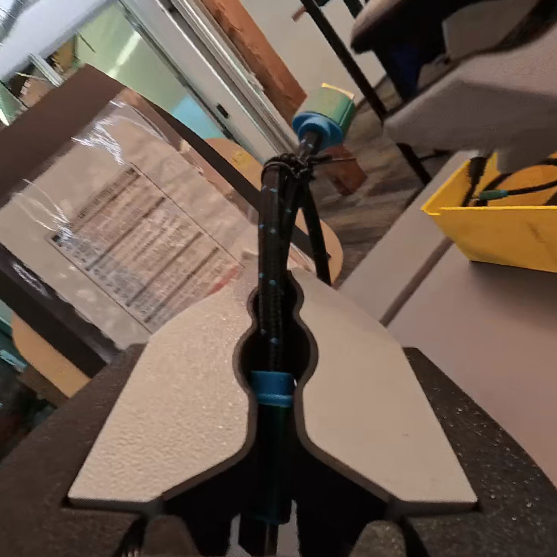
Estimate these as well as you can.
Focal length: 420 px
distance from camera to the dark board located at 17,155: 19.1 inches
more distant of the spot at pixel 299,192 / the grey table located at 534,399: the grey table located at 534,399
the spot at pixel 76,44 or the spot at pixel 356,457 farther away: the spot at pixel 76,44
